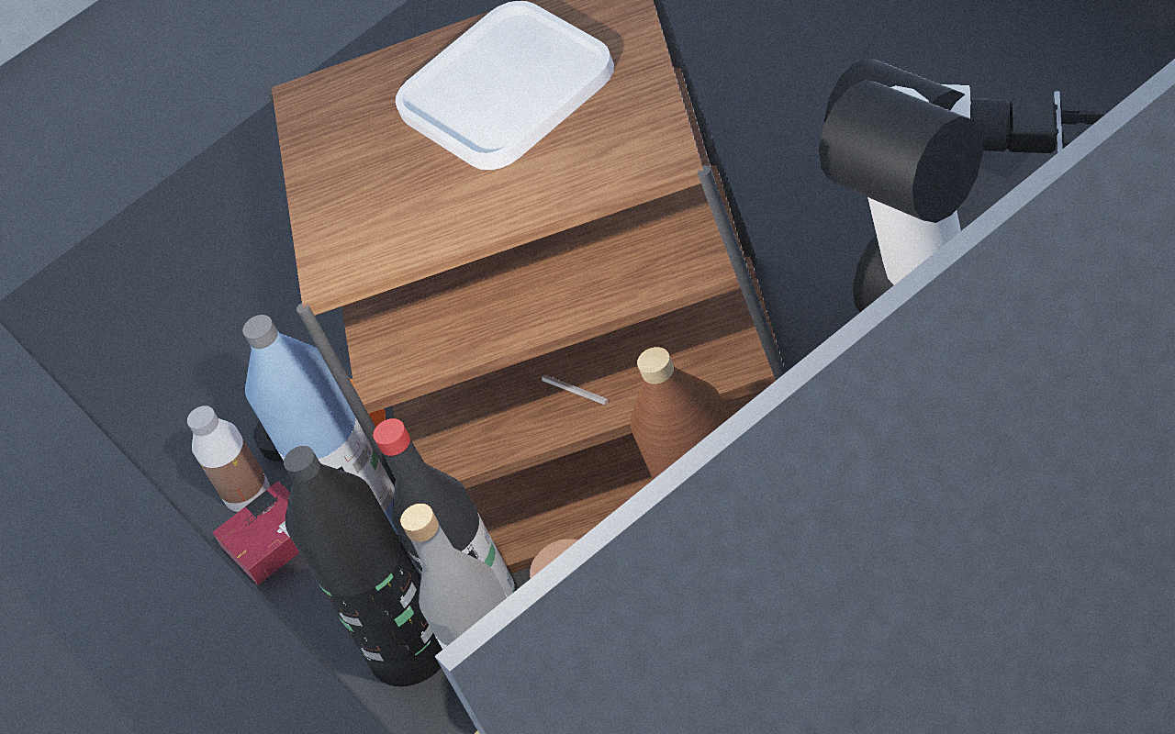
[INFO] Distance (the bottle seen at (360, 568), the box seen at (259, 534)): 1.0 feet.
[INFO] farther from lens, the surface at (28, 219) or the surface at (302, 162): The surface at (28, 219).
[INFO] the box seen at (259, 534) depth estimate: 9.7 feet.
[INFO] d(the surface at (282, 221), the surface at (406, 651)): 2.4 feet.
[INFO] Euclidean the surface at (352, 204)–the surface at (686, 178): 1.1 feet.
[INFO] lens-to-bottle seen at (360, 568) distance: 8.7 feet.
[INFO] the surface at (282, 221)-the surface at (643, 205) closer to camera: The surface at (643, 205).
